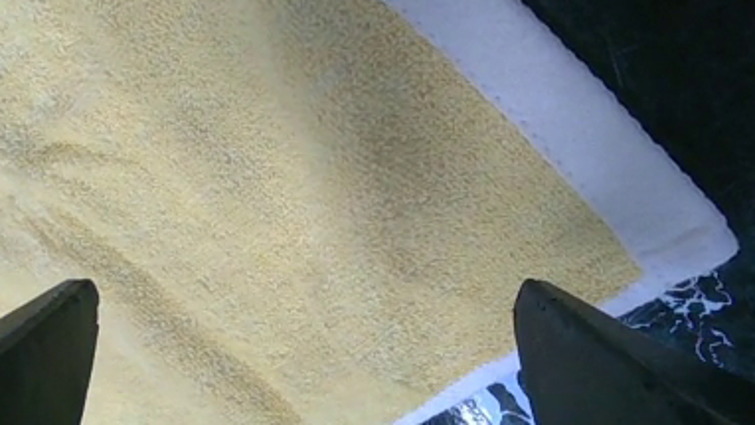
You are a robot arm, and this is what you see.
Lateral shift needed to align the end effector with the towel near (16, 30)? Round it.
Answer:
0.07 m to the left
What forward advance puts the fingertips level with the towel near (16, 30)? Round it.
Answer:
0.07 m
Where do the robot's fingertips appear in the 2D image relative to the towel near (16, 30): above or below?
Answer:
below
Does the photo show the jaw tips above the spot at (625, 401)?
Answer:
yes
